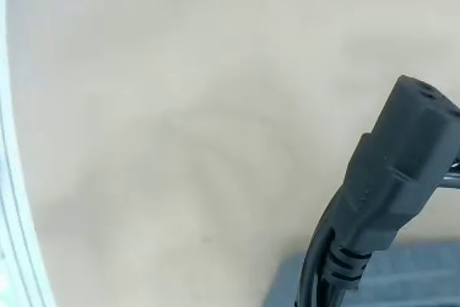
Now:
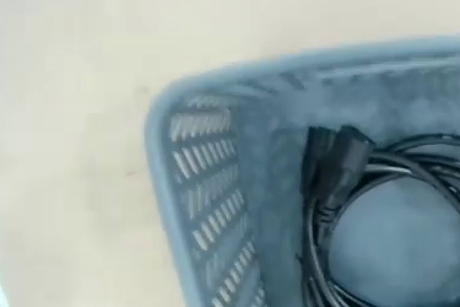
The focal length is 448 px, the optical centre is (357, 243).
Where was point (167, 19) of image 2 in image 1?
[225, 182]
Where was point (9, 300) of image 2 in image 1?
out of view
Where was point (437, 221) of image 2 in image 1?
out of view
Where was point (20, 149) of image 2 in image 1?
[94, 262]
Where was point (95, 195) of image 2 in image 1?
out of view
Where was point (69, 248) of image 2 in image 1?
out of view
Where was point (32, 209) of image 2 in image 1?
out of view
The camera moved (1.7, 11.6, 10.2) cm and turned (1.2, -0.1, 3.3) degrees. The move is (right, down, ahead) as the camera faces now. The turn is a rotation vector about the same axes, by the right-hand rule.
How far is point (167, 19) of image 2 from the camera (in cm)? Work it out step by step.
In image 1: (225, 182)
Lens distortion: too large to triangulate
Estimated depth ≈ 25.9 cm
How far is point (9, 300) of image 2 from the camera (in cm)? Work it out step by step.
In image 1: out of view, so can't triangulate
Estimated depth ≈ 31.8 cm
